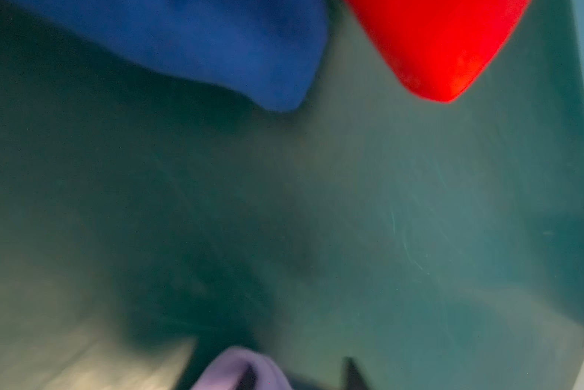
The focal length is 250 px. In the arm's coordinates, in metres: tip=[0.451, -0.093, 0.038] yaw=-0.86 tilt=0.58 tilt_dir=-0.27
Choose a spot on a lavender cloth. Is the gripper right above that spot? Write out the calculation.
Lavender cloth: pixel (220, 375)
Going straight down, the gripper lands at: (273, 328)
Gap right in the image ~ -0.025 m
Gap up in the image ~ -0.010 m
Image right, in the arm's axes = (cos(yaw), sin(yaw)) = (cos(-0.86), sin(-0.86)) = (0.652, -0.758)
Image up, in the arm's axes = (-sin(yaw), cos(yaw)) = (0.758, 0.652)
Move = gap right * image right + gap up * image up = -0.025 * (0.652, -0.758) + (-0.010) * (0.758, 0.652) = (-0.024, 0.012) m
Target = tip + move = (0.451, -0.093) + (-0.024, 0.012) = (0.427, -0.081) m
Distance to move = sqrt((-0.024)**2 + 0.012**2) = 0.027 m
Lined up (within 0.02 m)? 0.027 >= 0.02, so no
